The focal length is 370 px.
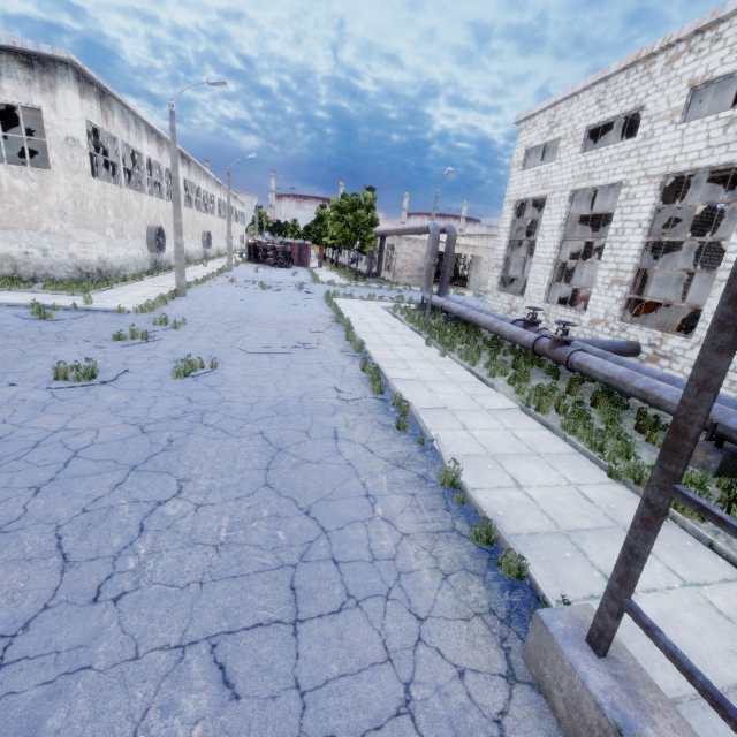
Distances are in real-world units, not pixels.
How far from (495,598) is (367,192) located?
122ft

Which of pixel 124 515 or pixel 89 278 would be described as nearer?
pixel 124 515

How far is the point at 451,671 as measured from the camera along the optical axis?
3.27 metres

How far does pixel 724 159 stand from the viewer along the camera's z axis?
1091cm

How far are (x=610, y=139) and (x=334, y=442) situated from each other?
25.4m

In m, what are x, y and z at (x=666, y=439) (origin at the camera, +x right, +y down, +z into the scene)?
(1.98, 0.47, 2.46)

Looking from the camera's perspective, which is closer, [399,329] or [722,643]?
[722,643]

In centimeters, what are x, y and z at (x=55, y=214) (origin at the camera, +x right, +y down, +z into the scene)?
(-1534, -754, 1808)

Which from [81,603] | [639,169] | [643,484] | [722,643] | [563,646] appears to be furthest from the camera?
[639,169]

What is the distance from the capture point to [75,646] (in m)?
3.15

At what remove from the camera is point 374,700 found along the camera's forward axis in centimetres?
300

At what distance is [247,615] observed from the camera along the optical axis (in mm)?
3564

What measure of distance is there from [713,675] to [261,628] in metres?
4.28

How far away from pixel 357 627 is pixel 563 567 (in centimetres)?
271

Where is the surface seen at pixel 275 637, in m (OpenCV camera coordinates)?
(-0.85, 2.48, 3.40)

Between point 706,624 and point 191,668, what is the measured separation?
17.1 feet

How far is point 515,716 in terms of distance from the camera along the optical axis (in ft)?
9.84

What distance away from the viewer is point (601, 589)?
430 cm

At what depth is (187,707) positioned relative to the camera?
111 inches

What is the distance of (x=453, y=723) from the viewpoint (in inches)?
115

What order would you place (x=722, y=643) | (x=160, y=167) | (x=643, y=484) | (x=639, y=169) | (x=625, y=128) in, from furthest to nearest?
(x=160, y=167) > (x=625, y=128) > (x=639, y=169) > (x=643, y=484) > (x=722, y=643)

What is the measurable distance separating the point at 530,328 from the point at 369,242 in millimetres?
25951

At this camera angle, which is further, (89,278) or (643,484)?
(89,278)
